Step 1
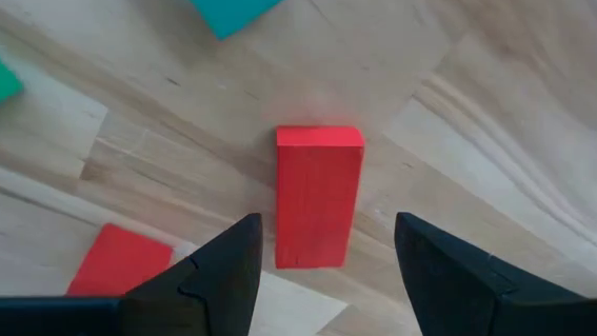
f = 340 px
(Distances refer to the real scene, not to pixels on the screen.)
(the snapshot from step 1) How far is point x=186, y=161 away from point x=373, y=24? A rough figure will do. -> 3 in
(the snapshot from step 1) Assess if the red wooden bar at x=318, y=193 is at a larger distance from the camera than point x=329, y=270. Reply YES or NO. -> NO
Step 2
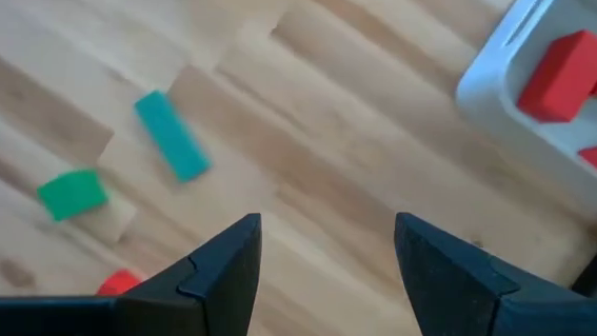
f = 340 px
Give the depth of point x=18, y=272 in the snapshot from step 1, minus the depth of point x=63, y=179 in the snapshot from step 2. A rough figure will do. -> -4 in
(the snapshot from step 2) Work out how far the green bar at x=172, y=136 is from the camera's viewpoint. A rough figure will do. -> 11 in
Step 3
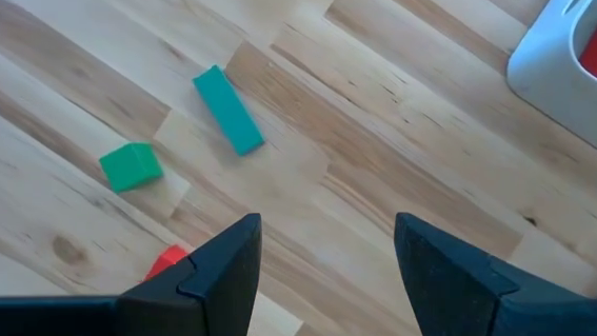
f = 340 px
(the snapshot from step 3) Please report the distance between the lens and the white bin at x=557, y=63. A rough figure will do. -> 9 in
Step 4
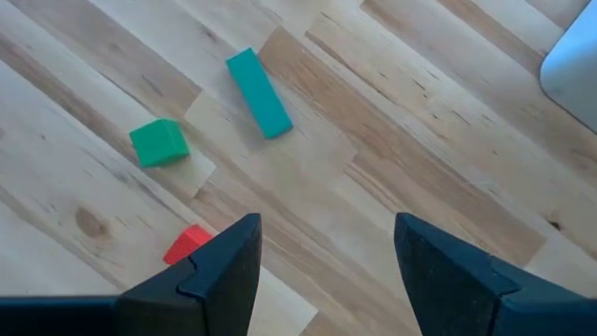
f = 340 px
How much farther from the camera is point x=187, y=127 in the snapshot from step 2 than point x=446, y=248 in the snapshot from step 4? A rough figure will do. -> 8 in
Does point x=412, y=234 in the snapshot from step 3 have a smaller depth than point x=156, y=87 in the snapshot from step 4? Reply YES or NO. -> YES
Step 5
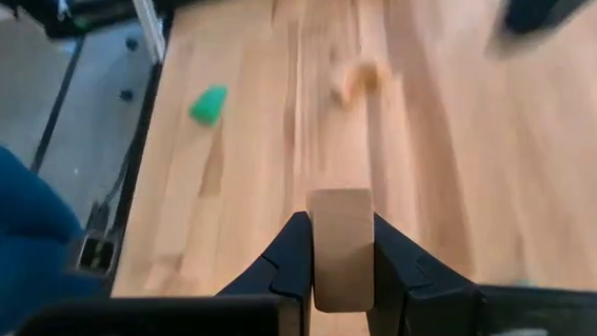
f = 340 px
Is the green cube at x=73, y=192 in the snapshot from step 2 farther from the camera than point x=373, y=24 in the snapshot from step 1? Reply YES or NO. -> YES
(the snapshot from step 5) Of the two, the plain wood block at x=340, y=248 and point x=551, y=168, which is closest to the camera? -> The plain wood block at x=340, y=248
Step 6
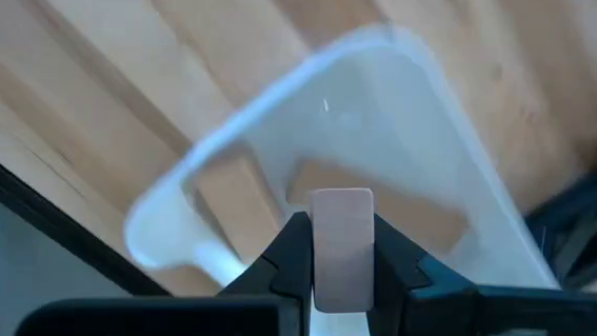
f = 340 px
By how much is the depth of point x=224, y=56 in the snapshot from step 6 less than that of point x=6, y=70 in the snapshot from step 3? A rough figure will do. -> 4 in
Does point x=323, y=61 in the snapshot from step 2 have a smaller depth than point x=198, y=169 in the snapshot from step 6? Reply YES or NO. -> NO
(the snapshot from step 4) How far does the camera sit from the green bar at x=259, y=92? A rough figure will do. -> 11 in
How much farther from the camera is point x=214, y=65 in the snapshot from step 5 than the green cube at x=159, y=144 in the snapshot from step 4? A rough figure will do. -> 10 in
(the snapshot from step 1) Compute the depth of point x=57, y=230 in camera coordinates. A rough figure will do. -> 6 in
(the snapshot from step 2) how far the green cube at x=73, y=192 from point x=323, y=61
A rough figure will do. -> 9 in
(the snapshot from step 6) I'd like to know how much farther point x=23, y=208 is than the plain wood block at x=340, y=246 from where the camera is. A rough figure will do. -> 5 in
